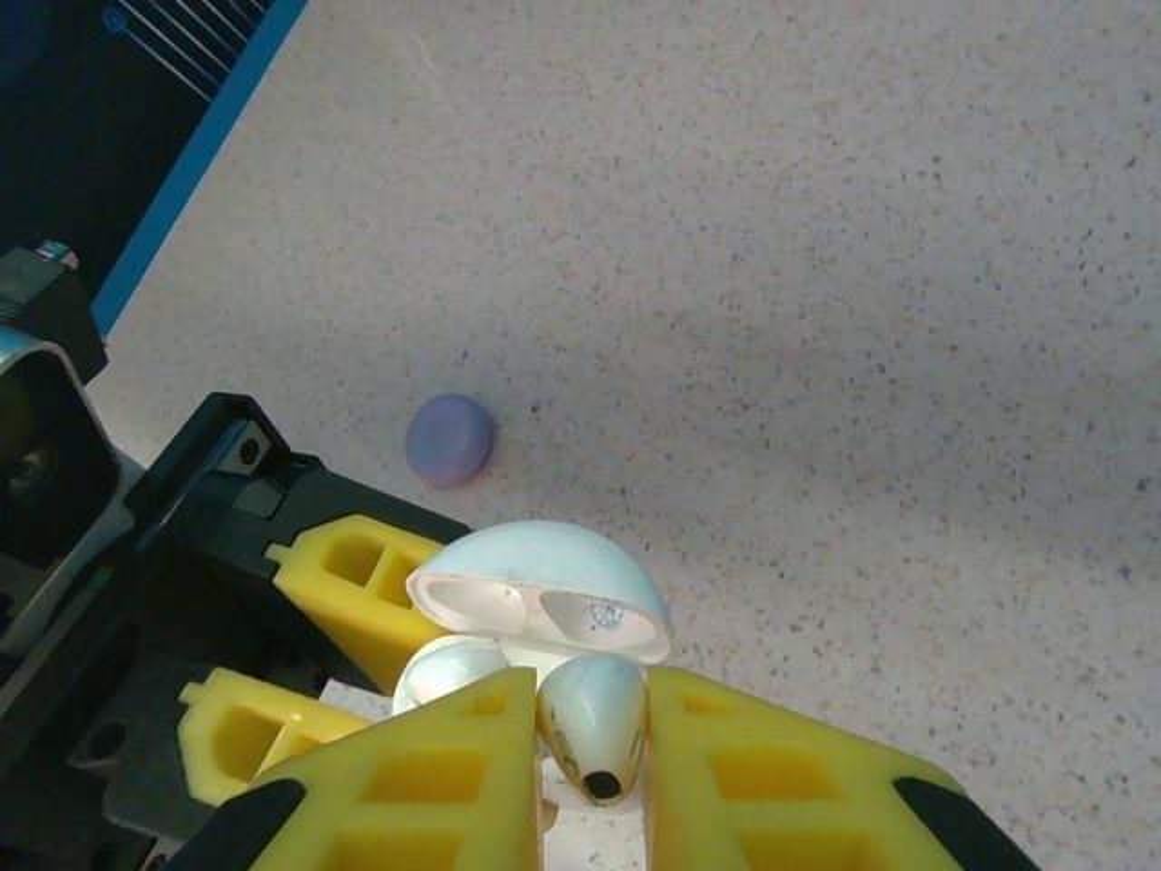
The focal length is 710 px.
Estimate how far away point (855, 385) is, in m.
0.299
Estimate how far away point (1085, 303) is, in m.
0.270
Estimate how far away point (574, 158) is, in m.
0.426
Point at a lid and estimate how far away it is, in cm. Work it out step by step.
Location: (550, 585)
Edges: (422, 564), (664, 604)
Span in pixels = sqrt((664 - 422)^2 + (604 - 564)^2) = 245 px
True span ≈ 4.1 cm
Depth = focal length * true span / span in pixels = 710 * 4.1 / 245 = 11.9 cm
